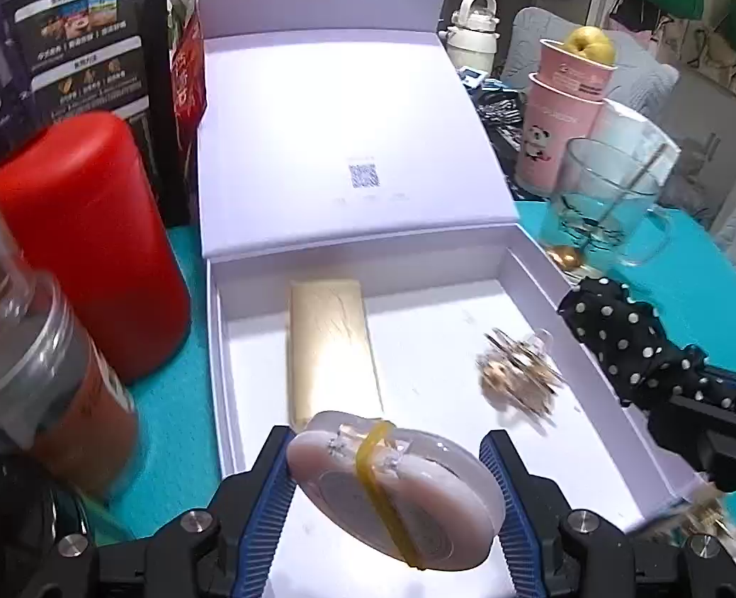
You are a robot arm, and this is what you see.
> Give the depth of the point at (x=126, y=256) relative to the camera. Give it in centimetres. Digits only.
20.8
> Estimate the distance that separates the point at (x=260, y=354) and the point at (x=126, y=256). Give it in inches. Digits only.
4.2
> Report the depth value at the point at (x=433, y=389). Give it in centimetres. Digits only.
26.3
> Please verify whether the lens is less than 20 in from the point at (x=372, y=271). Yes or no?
yes
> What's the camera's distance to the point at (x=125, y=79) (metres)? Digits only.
0.247
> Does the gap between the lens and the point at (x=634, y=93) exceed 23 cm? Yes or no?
yes
